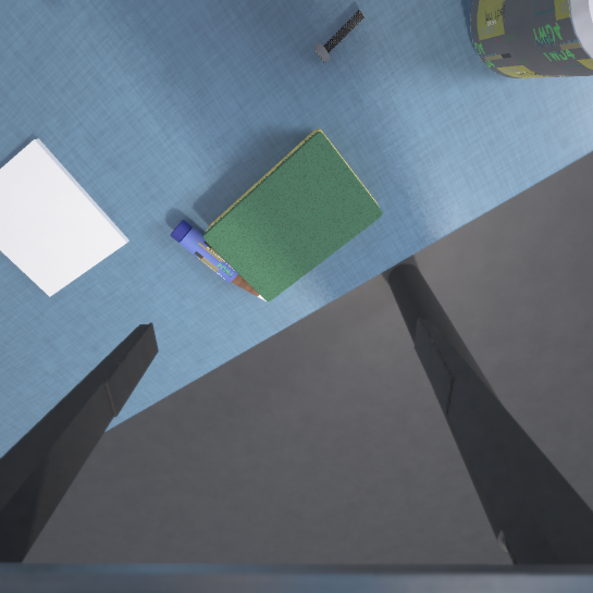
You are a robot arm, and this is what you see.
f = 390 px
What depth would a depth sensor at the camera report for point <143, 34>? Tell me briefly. Maybe 246 mm.
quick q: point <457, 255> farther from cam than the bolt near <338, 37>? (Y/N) Y
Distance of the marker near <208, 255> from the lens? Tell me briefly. Roughly 299 mm.
